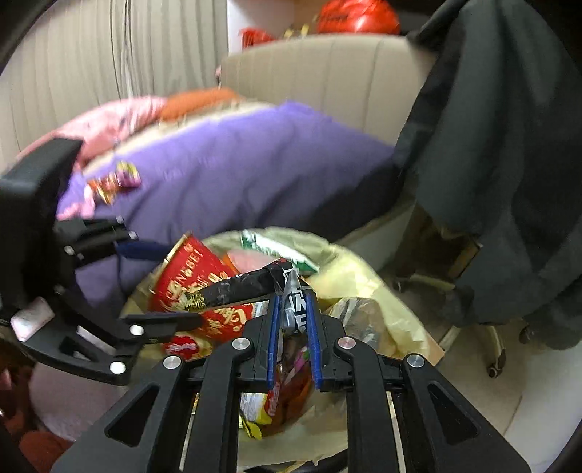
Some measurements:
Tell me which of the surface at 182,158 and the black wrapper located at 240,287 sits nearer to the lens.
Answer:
black wrapper located at 240,287
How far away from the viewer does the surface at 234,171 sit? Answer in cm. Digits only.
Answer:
38.5
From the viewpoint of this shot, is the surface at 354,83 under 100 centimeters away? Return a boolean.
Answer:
true
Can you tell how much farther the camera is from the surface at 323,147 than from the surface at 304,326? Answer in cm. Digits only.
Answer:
35.0
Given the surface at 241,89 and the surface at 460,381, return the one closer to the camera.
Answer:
surface at 460,381
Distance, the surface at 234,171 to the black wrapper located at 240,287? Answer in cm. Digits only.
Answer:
31.5
